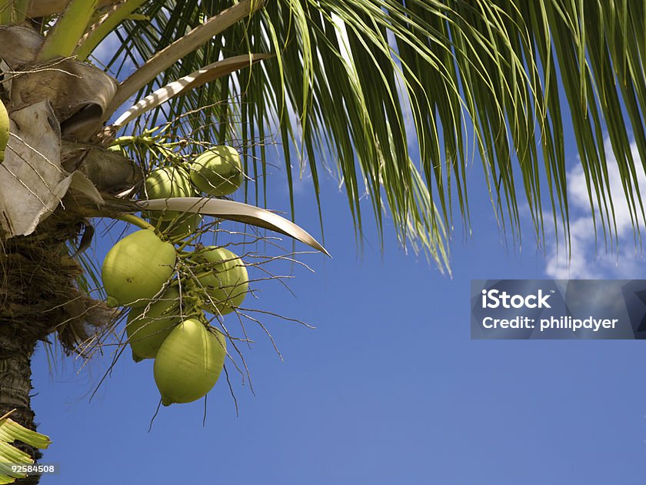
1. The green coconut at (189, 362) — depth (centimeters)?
324.3 cm.
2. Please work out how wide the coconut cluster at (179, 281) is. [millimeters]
393 mm.
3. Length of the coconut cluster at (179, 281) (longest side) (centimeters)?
67.9 cm.
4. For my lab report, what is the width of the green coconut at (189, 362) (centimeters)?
17.1 cm.
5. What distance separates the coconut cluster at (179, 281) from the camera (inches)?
133.5 in.
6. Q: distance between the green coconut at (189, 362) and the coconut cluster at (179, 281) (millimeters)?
254 mm.
